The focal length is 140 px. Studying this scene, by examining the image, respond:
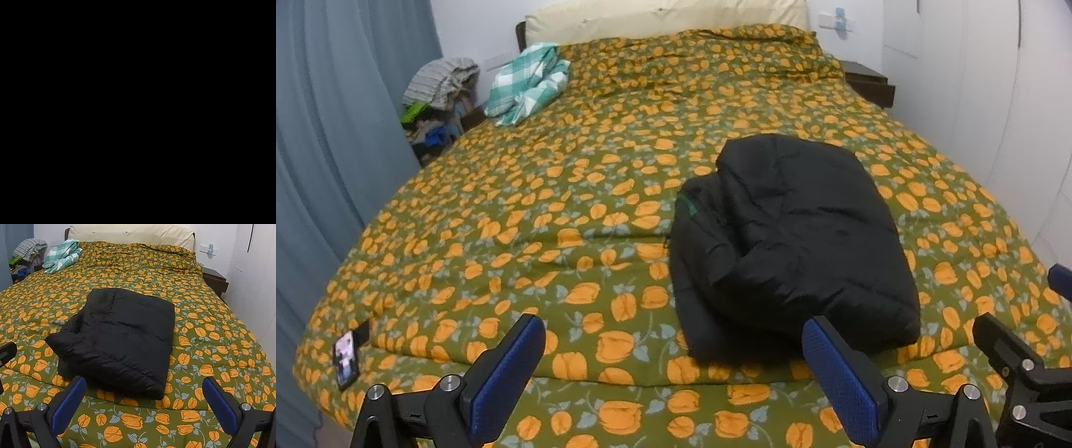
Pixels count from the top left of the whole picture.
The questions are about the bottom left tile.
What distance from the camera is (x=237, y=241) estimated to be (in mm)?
1207

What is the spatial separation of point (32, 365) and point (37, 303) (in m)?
0.450

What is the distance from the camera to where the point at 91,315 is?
1.102 ft

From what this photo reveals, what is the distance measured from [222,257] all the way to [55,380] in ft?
7.171

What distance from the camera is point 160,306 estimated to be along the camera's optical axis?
436 mm

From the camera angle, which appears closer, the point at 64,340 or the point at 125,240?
the point at 64,340

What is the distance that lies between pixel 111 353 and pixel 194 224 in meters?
1.910

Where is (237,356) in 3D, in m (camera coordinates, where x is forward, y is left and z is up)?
(0.421, -0.362, -0.075)

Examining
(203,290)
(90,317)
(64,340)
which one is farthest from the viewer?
(203,290)

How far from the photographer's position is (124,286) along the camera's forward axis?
847 mm

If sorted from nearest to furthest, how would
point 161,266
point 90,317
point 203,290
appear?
point 90,317 < point 203,290 < point 161,266

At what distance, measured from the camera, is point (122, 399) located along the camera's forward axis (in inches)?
12.24

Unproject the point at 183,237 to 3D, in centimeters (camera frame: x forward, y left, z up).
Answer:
(128.8, -51.0, 114.9)

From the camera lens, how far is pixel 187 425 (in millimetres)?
252

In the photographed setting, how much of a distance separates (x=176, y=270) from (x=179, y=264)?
0.085m

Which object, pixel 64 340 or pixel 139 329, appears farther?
pixel 139 329

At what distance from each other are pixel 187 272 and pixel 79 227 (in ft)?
4.789

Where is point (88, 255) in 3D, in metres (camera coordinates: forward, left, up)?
(1.263, 0.535, 0.846)

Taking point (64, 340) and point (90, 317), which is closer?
point (64, 340)

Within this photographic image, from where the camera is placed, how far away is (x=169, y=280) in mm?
985

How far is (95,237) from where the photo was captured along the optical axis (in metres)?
1.335

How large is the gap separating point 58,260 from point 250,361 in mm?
1707

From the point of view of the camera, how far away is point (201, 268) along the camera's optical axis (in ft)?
3.808
